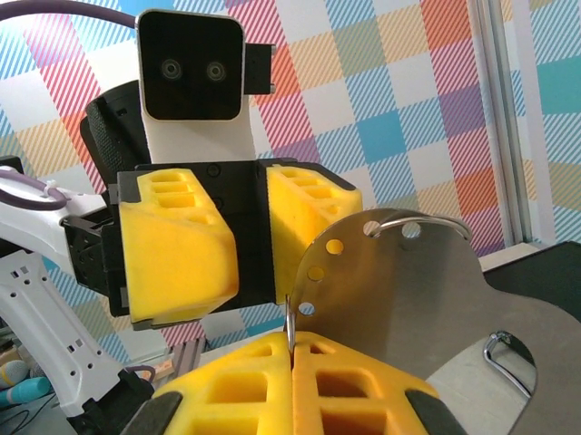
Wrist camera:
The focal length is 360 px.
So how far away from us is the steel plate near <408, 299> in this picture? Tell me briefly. 10.1 cm or so.
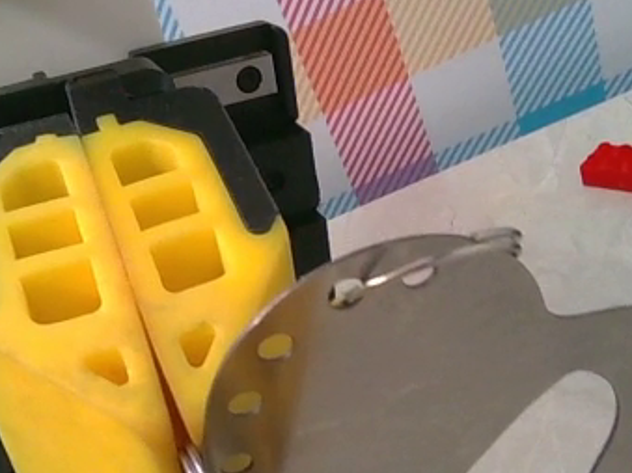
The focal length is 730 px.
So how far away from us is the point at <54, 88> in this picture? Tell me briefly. 13.8 cm or so.
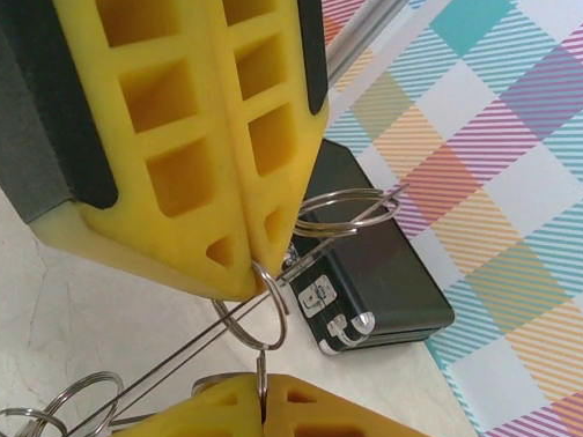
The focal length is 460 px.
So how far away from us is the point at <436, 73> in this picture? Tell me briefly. 70.5 cm or so.
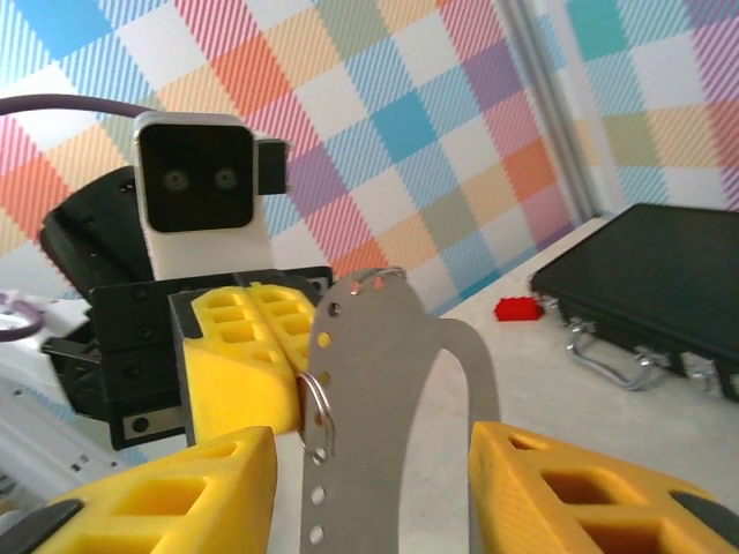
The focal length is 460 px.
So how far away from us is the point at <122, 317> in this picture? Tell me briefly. 16.8 cm or so.
